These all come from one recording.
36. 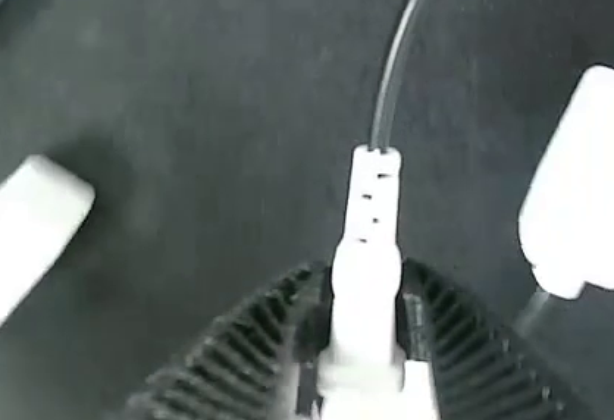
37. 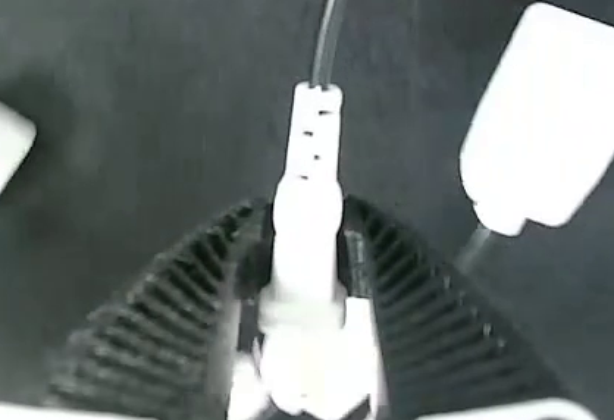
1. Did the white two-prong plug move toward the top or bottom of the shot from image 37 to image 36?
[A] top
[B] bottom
[B] bottom
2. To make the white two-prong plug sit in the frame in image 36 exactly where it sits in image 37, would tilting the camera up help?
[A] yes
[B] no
[B] no
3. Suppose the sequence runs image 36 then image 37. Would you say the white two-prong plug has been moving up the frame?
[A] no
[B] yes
[B] yes
